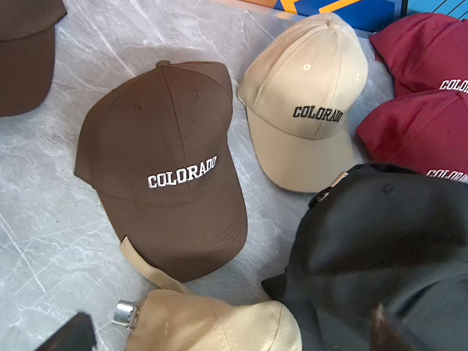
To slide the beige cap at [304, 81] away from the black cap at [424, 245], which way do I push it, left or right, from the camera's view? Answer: left
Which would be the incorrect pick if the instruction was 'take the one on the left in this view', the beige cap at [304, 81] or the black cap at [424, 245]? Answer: the black cap
